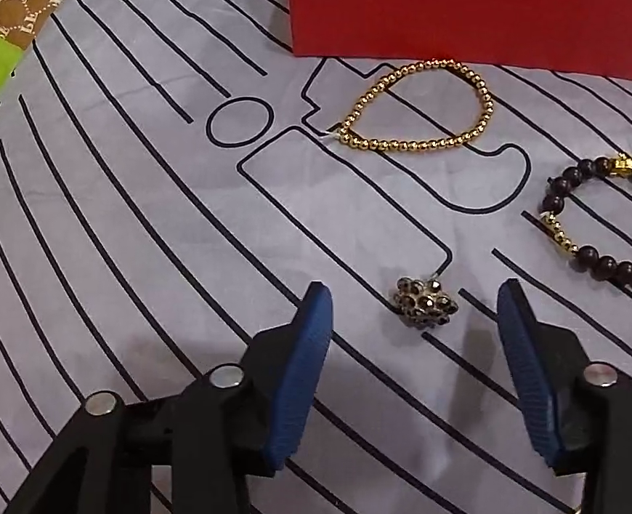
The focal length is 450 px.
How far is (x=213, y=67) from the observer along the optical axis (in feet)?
0.579

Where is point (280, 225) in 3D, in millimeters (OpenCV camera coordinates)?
(-12, -10, 146)

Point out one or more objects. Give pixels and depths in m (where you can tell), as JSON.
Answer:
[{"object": "gold bead bracelet", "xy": [420, 118]}, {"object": "red box", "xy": [508, 7], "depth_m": 0.139}, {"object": "dark bead bracelet", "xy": [620, 223]}]

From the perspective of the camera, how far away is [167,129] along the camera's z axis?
16.4cm

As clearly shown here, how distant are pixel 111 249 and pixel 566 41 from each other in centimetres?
19.6

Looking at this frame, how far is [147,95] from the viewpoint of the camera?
0.172 m

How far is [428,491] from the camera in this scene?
112 mm

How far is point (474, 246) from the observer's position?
13.9cm

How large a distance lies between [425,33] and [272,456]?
6.23 inches

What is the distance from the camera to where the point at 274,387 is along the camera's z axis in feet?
0.274

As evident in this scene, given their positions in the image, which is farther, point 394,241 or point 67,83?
point 67,83

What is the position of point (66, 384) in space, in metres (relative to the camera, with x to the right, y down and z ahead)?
(-0.084, 0.045, 0.128)

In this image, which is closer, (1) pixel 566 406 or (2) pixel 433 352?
(1) pixel 566 406

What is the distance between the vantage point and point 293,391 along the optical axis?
8.8cm

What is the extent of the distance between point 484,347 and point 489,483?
42 millimetres

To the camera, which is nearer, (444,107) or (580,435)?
(580,435)

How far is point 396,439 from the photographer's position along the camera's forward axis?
0.119 metres

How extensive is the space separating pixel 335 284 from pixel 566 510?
3.98 inches
